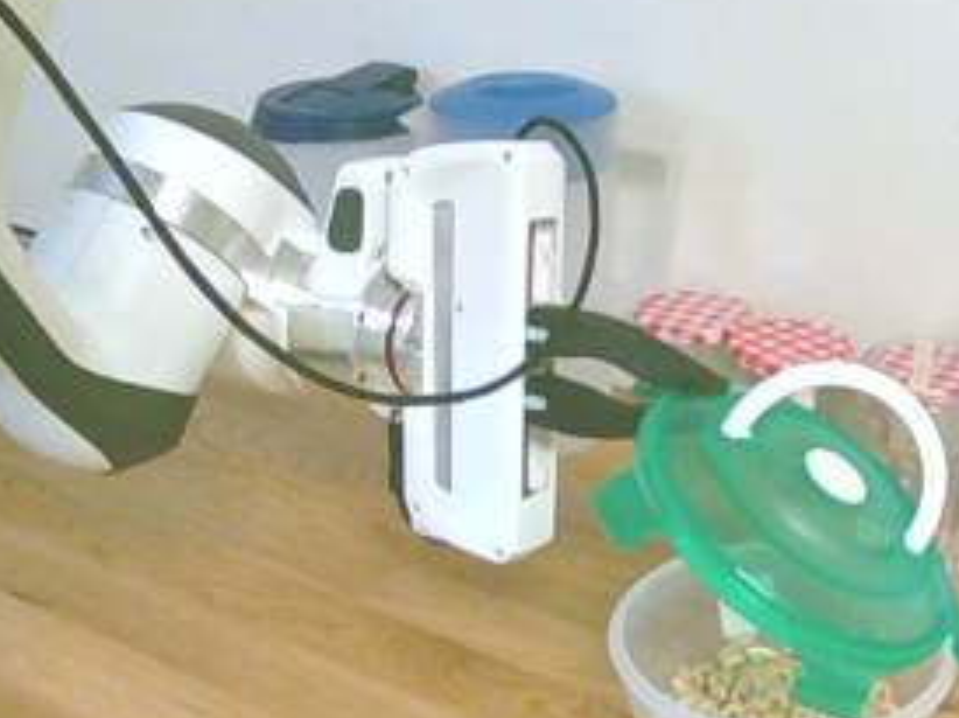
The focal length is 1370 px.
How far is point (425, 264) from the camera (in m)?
0.652
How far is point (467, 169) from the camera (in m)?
0.621
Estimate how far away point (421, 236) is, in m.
0.647
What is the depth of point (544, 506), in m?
0.685
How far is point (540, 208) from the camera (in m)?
0.626
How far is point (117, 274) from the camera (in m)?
0.608
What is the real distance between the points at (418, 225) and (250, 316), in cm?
11.0
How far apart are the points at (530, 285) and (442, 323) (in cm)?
4.8
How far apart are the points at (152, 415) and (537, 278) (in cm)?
18.7
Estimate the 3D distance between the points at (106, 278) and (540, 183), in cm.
19.7
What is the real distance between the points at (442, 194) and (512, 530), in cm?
16.3
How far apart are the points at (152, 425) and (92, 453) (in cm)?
2.9
